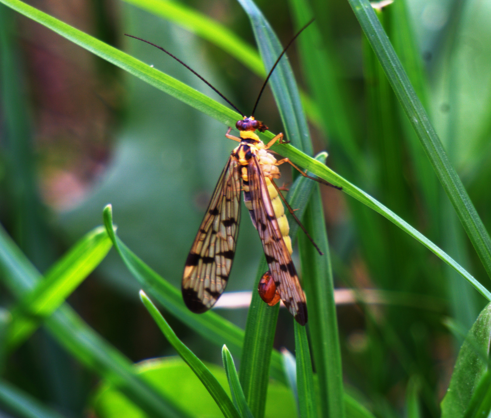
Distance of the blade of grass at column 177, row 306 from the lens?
Approx. 0.046 m.
